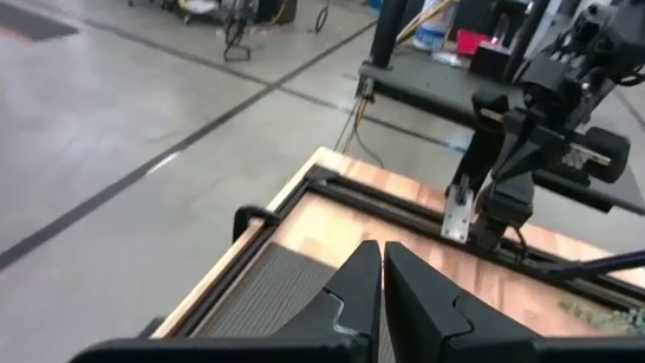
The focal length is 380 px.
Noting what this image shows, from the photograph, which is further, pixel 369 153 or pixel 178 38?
pixel 178 38

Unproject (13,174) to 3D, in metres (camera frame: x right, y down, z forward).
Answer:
(-1.478, -0.033, 1.917)

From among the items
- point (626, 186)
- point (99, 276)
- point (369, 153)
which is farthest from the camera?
point (369, 153)

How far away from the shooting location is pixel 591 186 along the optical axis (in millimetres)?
891

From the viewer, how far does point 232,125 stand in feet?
8.566

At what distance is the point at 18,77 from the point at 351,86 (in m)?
2.415

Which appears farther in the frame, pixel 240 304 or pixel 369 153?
pixel 369 153

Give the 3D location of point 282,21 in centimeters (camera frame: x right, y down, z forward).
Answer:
(-45.0, -184.2, 449.3)

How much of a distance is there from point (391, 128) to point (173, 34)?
230.8cm

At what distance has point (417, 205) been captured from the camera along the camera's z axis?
31.41 inches

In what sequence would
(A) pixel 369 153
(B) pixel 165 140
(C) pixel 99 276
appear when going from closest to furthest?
1. (C) pixel 99 276
2. (B) pixel 165 140
3. (A) pixel 369 153

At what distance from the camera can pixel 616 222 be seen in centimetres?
235.7

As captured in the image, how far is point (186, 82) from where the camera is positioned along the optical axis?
9.894ft

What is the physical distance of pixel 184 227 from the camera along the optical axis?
70.54 inches

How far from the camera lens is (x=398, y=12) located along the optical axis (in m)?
1.000

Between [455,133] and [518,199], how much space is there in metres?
2.665

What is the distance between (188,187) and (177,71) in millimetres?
1496

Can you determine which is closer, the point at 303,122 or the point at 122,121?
the point at 122,121

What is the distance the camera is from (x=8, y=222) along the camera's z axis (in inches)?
66.05

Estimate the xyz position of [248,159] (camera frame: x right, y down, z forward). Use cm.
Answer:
(-43.6, -13.2, 232.1)

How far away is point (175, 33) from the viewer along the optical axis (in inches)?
148.58

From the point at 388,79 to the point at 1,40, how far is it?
335.5 centimetres

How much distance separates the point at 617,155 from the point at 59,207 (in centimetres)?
205.9
